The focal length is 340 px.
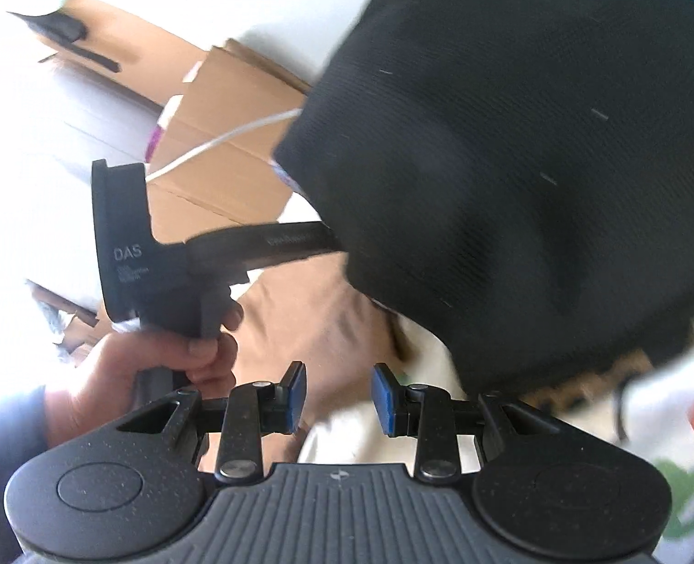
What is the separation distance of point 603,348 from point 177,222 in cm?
54.8

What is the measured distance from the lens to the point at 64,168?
0.453 metres

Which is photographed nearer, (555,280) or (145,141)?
(555,280)

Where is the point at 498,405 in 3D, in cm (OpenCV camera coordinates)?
(3.9, 3.1, 7.7)

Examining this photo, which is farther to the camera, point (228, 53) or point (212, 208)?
point (212, 208)

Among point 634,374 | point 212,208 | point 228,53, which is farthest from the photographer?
point 212,208

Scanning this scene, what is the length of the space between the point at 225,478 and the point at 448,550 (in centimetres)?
4.1

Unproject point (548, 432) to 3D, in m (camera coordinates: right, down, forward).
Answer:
(0.047, 0.034, 0.063)

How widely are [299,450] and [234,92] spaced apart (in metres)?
0.373

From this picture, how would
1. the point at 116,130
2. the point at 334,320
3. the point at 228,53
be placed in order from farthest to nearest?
the point at 116,130 > the point at 228,53 > the point at 334,320

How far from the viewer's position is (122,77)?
520mm

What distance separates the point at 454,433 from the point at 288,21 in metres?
0.410

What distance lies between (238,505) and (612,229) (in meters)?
0.122

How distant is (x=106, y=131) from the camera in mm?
528

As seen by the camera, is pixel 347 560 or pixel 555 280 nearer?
pixel 347 560

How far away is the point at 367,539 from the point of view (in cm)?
4.1

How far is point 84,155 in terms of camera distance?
0.476 metres

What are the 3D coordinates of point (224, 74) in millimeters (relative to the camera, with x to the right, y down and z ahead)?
(-139, -238, 319)

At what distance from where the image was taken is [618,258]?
84 mm

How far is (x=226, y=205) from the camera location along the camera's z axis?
47.4cm

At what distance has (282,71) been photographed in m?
0.342

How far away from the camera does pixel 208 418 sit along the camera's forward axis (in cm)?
7.9

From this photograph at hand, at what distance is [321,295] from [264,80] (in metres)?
0.264
